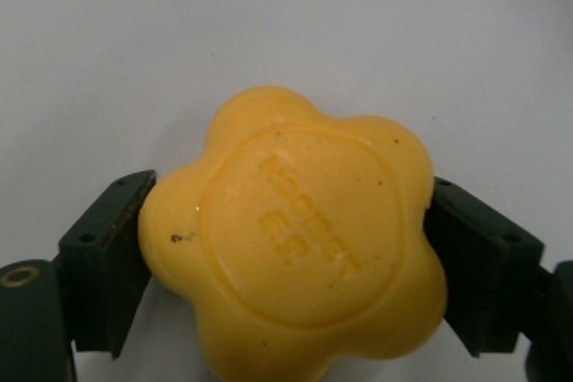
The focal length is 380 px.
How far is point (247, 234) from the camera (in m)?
0.07
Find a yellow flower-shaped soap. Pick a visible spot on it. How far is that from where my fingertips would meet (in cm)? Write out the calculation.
Where the fingertips would meet: at (272, 196), depth ≈ 11.2 cm
Yellow flower-shaped soap: at (282, 239), depth ≈ 6.4 cm
Ahead = object depth − fingertip depth = 6.4 − 11.2 = -4.8 cm
Right of the fingertips ≈ -0.3 cm
Down from the fingertips ≈ 0.5 cm
Total distance = √(ahead² + right² + down²) = √((-4.8)² + (-0.3)² + 0.5²) = 4.8 cm
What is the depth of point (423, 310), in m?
0.07
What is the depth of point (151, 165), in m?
0.11
